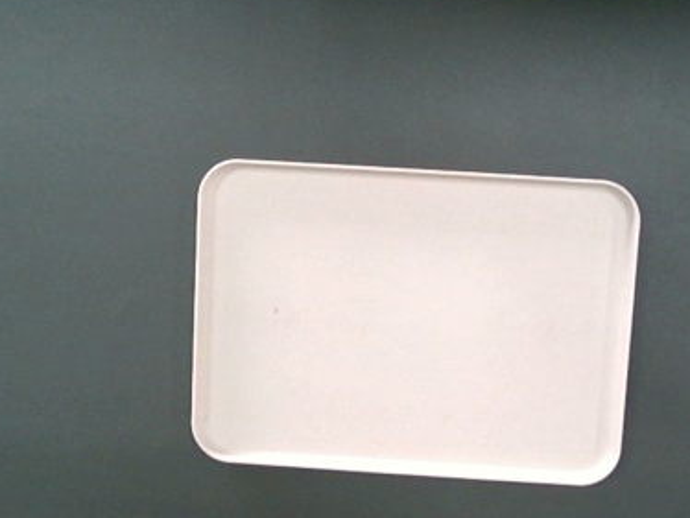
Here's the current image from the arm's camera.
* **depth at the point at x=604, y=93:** 0.589 m
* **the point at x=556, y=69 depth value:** 0.594 m
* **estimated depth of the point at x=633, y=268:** 0.587 m
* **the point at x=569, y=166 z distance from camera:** 0.595 m
